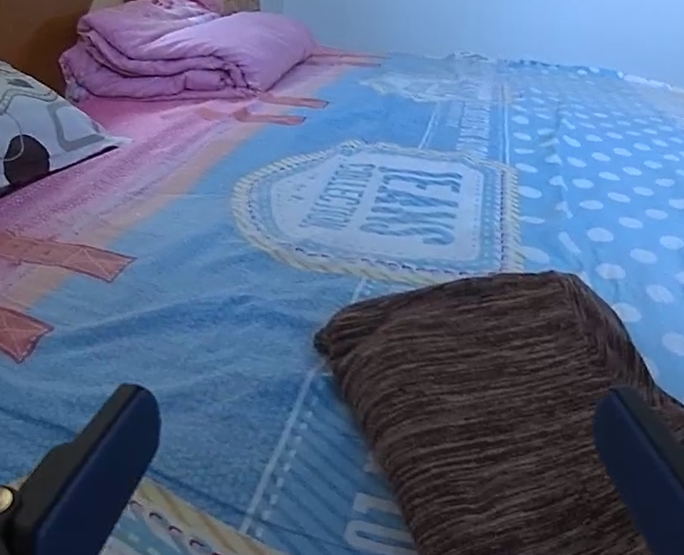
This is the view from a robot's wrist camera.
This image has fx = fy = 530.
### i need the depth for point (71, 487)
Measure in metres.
roughly 0.074m

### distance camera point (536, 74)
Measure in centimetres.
roughly 121.2cm

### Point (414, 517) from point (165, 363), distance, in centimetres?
roughly 20.3cm

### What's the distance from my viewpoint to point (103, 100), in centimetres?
roughly 98.0cm

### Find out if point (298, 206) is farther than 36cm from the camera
yes

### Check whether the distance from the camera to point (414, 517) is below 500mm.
yes

